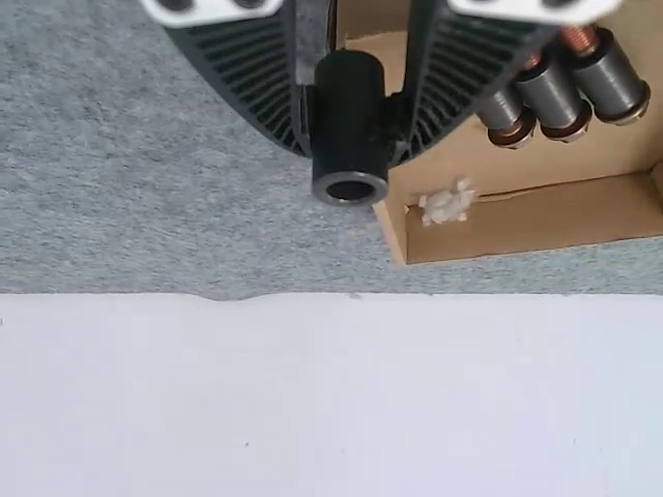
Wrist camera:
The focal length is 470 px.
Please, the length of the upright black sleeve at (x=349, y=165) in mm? It measures roughly 40 mm.
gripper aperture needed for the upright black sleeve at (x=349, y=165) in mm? I'd estimate 18 mm.
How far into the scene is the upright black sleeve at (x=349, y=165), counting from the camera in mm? I'd say 109 mm.
